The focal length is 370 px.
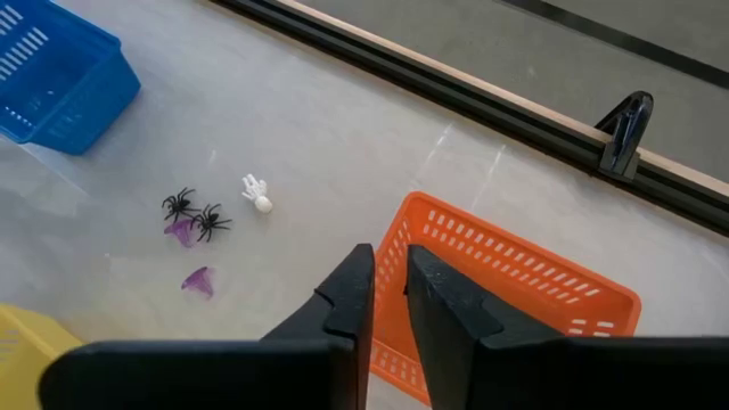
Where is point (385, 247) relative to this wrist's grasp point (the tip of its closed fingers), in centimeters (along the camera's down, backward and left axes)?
(1.0, -12.8, -0.4)

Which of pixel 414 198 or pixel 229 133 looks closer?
pixel 414 198

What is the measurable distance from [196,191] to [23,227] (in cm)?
15.5

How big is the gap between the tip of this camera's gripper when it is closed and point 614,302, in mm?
189

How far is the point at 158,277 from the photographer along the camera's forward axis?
297 mm

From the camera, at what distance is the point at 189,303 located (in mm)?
289

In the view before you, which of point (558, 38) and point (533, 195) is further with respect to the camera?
point (558, 38)

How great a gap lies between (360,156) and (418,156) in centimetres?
5.0

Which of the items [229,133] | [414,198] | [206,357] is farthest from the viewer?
[229,133]

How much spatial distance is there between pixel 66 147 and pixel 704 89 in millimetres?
1753

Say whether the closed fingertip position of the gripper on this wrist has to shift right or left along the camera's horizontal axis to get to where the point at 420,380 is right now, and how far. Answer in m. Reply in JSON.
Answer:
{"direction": "right", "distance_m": 0.026}

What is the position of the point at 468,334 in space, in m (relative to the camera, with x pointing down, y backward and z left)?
(0.022, -0.063, -0.018)

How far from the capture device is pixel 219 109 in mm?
346

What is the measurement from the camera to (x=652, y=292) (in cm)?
27.2

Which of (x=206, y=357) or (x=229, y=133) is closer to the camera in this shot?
(x=206, y=357)

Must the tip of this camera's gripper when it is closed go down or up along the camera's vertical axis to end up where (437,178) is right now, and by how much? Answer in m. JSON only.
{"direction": "up", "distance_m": 0.040}

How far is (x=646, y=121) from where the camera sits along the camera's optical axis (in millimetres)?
280

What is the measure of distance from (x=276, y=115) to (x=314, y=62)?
6.7 cm

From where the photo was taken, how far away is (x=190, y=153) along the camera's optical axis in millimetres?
333

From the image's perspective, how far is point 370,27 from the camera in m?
1.402

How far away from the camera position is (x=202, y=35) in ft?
1.236

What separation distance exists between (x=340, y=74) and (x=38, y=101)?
29.8cm

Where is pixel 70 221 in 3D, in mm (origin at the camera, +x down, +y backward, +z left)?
(16, -319, 254)

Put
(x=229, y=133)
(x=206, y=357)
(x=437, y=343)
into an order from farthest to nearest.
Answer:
(x=229, y=133), (x=437, y=343), (x=206, y=357)

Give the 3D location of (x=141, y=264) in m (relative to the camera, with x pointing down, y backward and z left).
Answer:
(0.050, -0.302, 0.181)

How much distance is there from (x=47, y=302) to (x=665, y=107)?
64.85 inches

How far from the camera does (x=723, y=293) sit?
269 millimetres
